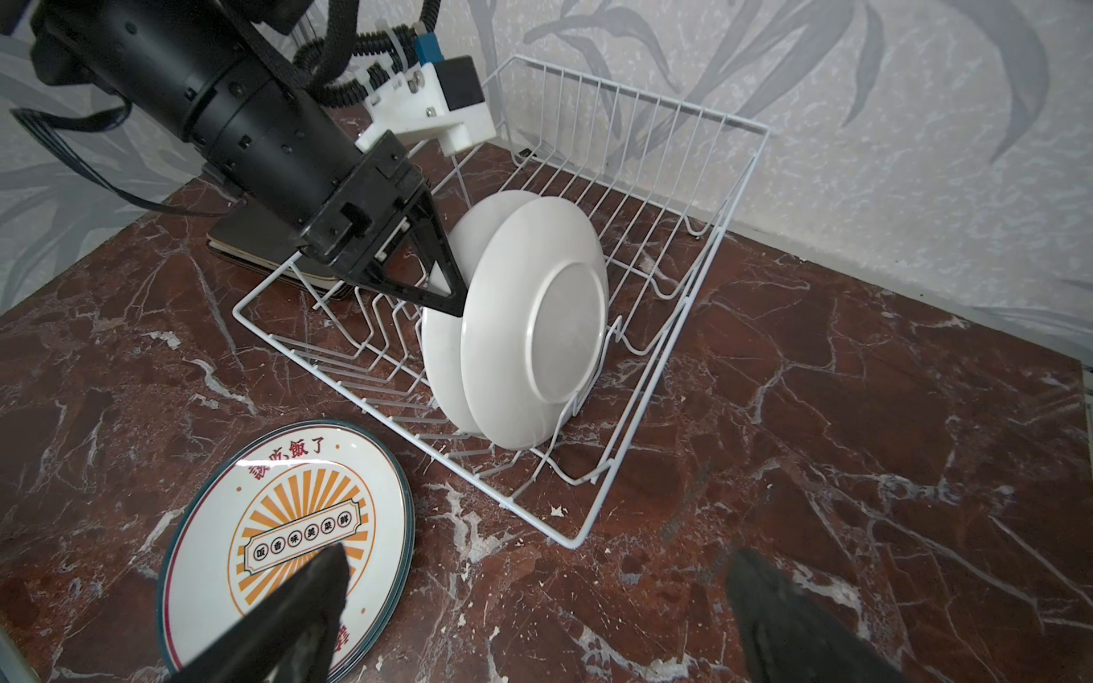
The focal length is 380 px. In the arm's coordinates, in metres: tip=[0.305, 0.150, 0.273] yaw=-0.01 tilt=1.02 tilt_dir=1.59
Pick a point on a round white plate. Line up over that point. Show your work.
Round white plate: pixel (537, 295)
Spot straight below the gripper: (544, 588)
Error right in the image ≈ 0.001 m
Error up in the image ≈ 0.164 m
Image right, in the arm's axes = (cos(yaw), sin(yaw)) = (cos(-0.01), sin(-0.01)) = (1.000, -0.010)
Image up, in the arm's axes = (-sin(yaw), cos(yaw)) = (0.010, 1.000)
Move = error right × image right + error up × image up = 0.001 × (1.000, -0.010) + 0.164 × (0.010, 1.000) = (0.003, 0.164) m
Goal = tip + move = (0.305, 0.150) + (0.003, 0.164) = (0.308, 0.314) m
Distance to move = √(0.003² + 0.164²) = 0.164 m
Lined up to begin with (within 0.02 m)? 0.164 ≥ 0.02, so no
